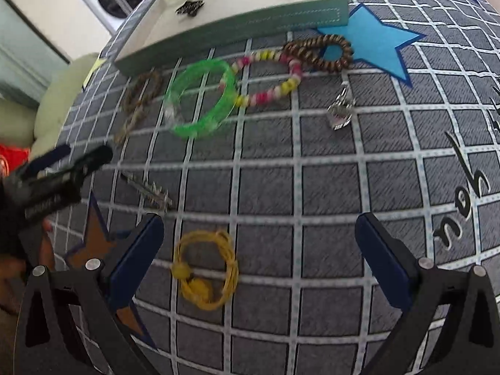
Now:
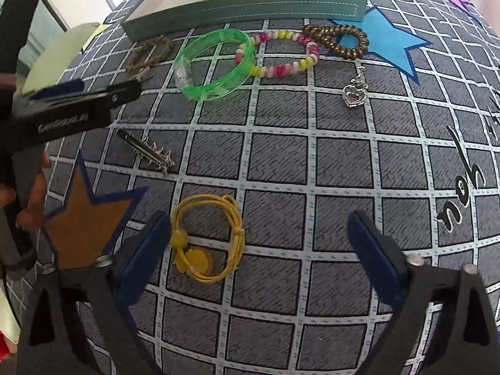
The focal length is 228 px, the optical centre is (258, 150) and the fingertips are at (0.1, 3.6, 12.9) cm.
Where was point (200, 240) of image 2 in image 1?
[201, 271]
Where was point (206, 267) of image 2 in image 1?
[207, 295]
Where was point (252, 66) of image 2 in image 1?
[235, 96]
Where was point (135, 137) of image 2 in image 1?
[137, 179]
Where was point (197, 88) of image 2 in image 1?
[187, 126]
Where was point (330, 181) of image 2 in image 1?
[316, 210]
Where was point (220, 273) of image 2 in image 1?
[219, 300]
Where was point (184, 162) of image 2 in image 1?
[181, 199]
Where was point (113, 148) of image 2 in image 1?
[120, 189]
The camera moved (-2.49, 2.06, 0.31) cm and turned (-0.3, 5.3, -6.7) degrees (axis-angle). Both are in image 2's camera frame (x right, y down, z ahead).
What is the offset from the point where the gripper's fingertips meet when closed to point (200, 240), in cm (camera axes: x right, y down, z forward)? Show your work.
In image 1: (201, 271)
Lens distortion: too large to triangulate
Estimated depth: about 12.8 cm
Right of the camera: about -3.5 cm
Down from the camera: about 5.4 cm
From the fingertips = (right, down, depth) - fingertips = (-3.5, 5.4, 12.8) - (0.1, 3.6, 12.9) = (-3.6, 1.8, -0.1) cm
If I closed now, would that point be between the fingertips? maybe
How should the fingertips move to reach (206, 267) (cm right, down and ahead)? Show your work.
In image 1: (207, 295)
Lens distortion: too large to triangulate
Estimated depth: about 11.4 cm
Right of the camera: about -2.9 cm
Down from the camera: about 6.6 cm
From the fingertips = (right, down, depth) - fingertips = (-2.9, 6.6, 11.4) - (0.1, 3.6, 12.9) = (-3.0, 3.0, -1.5) cm
If I closed now, would that point be between the fingertips? no
